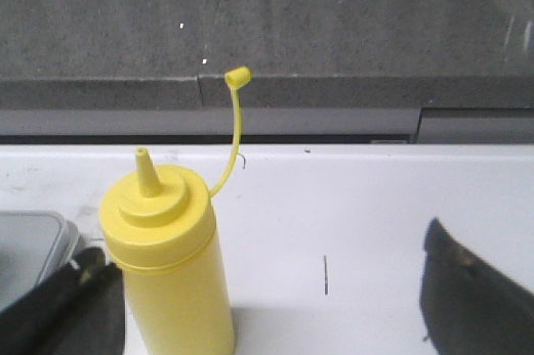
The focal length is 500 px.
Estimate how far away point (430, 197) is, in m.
0.484
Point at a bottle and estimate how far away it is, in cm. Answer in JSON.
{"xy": [157, 217], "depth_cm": 25.7}
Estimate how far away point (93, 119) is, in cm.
54.6
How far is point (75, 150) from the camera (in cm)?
56.2
